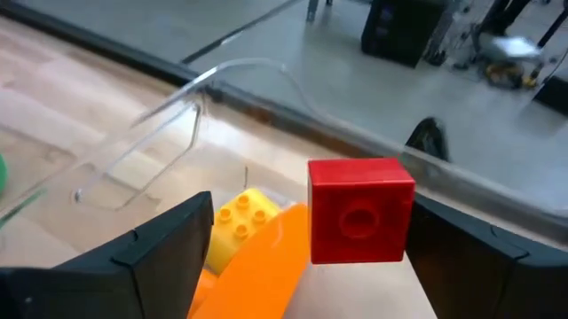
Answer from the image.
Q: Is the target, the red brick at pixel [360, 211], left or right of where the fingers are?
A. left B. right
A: B.
